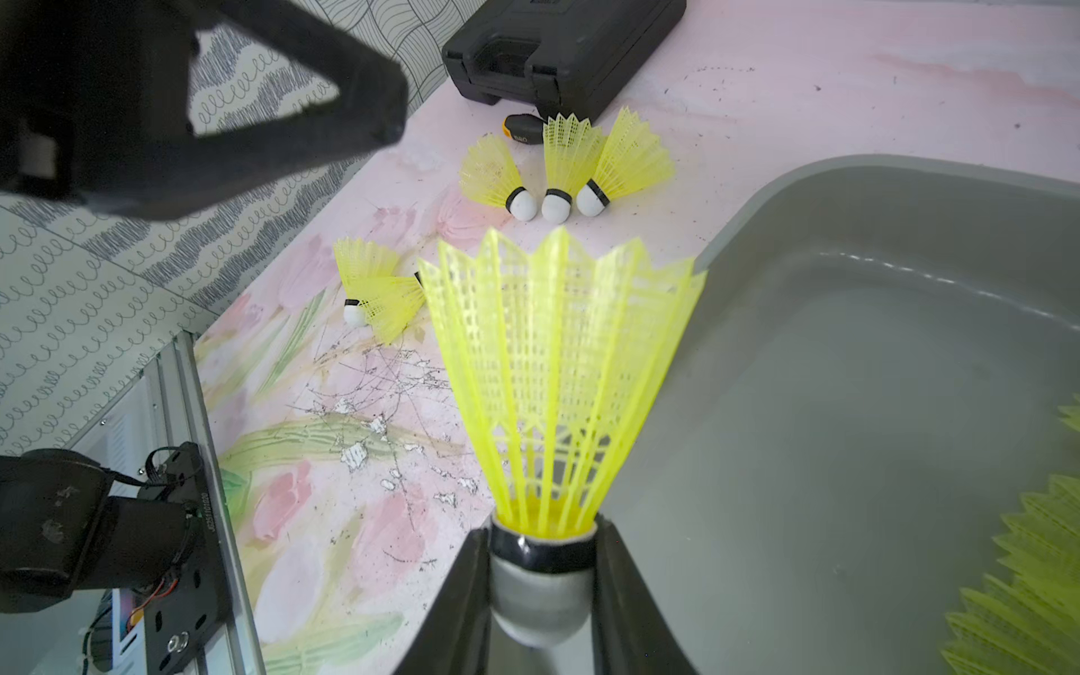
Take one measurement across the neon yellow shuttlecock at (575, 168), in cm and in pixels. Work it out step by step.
Actual size ≈ 4.3 cm
Edge pixels: (546, 168), (595, 169)
Apparent size = √((595 − 546)² + (169 − 168)²) = 49 px
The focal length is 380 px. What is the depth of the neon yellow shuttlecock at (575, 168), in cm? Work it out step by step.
Distance = focal length × actual size ÷ apparent size = 380 × 4.3 ÷ 49 = 33.3 cm
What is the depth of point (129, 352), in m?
0.509
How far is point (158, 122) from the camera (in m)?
0.089
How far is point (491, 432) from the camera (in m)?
0.084
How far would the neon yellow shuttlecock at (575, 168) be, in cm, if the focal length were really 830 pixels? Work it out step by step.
Distance = focal length × actual size ÷ apparent size = 830 × 4.3 ÷ 49 = 72.8 cm
